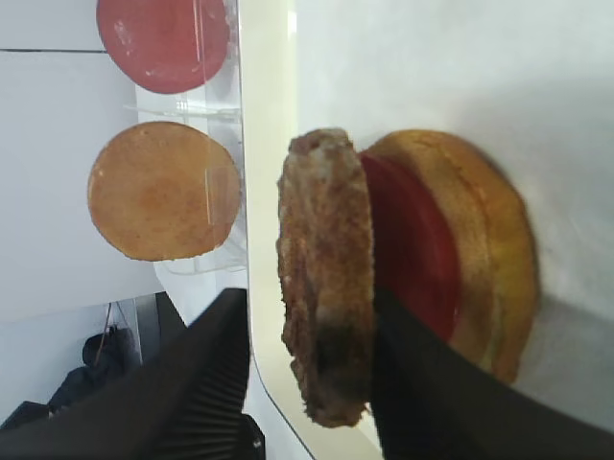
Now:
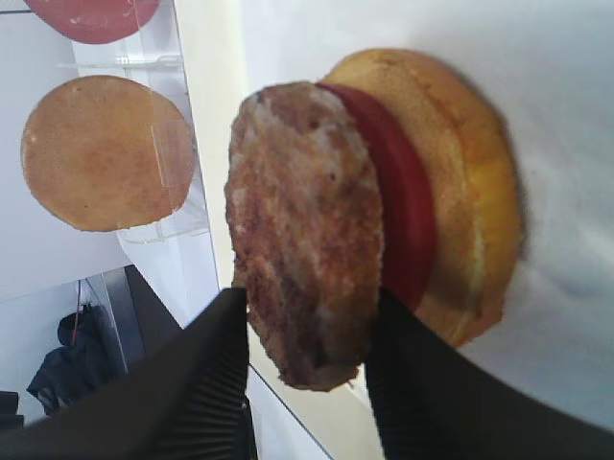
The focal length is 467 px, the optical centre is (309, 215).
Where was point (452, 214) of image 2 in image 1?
[474, 280]
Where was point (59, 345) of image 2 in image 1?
[82, 364]
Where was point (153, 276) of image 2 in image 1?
[183, 305]
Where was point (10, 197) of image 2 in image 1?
[59, 218]
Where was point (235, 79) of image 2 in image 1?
[286, 135]
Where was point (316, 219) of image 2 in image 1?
moved
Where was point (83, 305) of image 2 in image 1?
[110, 327]
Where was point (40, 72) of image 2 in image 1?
[102, 106]
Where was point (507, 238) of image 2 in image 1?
[523, 306]
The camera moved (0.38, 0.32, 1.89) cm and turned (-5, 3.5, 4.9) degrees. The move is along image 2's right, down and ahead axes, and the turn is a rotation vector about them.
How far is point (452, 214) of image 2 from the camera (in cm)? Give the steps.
Match in image 1: (474, 280)
Lens distortion: small
With the camera's turn undone = (474, 280) rotated by (5, -3.5, -4.9) degrees = (445, 225)
Shift in y = 225 − 214 = 11 px
Pixels from centre = 225 − 215 = 10 px
Depth = (focal length × move down − pixels from centre × move ahead) ÷ shift = (467 × 0.32 − 10 × 1.89) ÷ 11 = (149.44 − 18.9) ÷ 11 = 130.54 ÷ 11 = 11.9 cm
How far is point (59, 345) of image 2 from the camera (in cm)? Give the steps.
Match in image 1: (82, 364)
Lens distortion: small
With the camera's turn undone = (82, 364) rotated by (5, -3.5, -4.9) degrees = (64, 344)
Shift in x = 64 − 59 = 5 px, too small to triangulate
Depth by eye ≈ 134.1 cm
